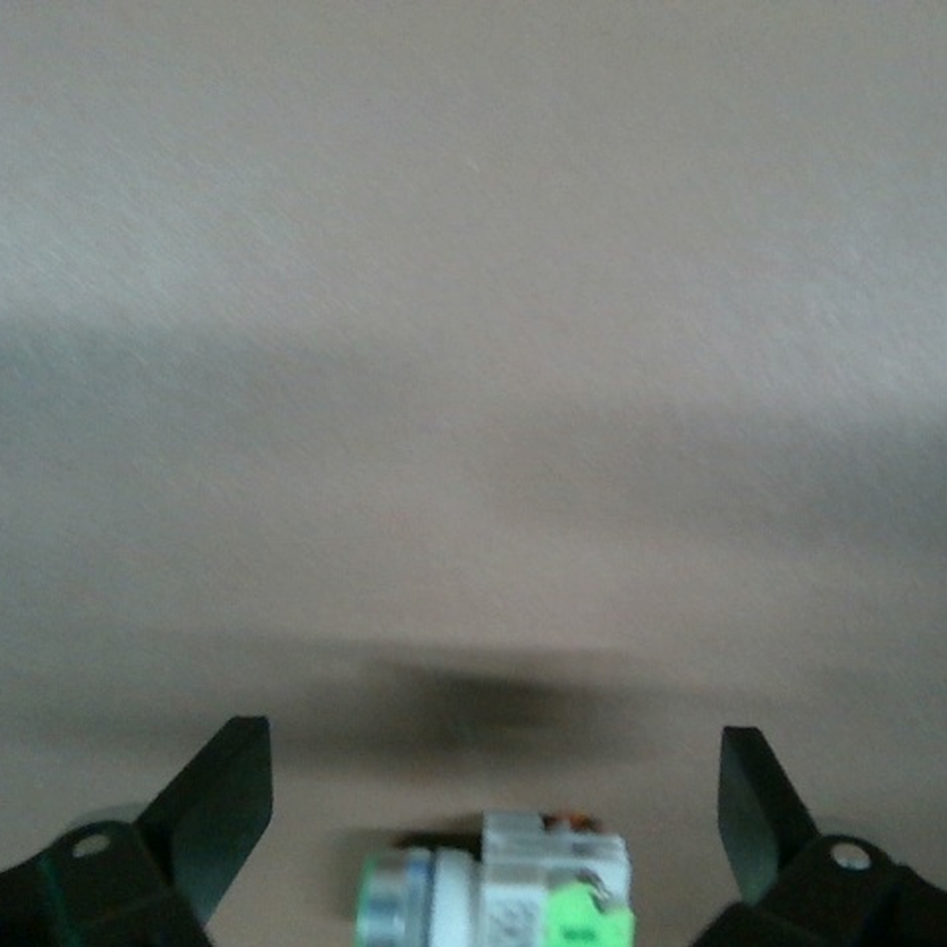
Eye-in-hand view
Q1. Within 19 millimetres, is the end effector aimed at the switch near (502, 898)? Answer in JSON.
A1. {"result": false}

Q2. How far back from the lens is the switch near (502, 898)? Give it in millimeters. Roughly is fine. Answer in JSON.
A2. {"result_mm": 169}

